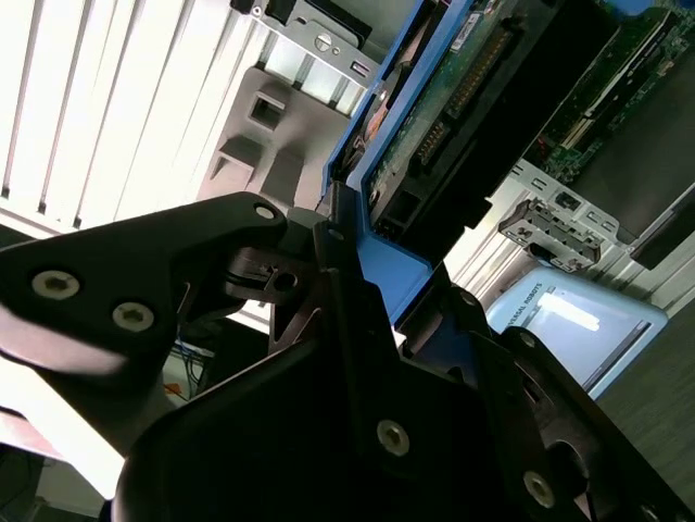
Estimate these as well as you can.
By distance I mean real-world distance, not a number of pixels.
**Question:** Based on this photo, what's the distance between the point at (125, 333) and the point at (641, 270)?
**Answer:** 628 mm

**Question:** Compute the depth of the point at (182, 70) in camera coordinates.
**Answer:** 420 mm

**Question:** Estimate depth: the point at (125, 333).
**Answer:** 65 mm

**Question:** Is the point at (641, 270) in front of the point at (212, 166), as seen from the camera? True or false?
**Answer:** false

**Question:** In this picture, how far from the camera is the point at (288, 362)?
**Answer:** 79 mm

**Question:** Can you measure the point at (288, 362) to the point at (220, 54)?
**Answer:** 414 mm

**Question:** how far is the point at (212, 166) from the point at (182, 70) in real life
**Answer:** 97 mm

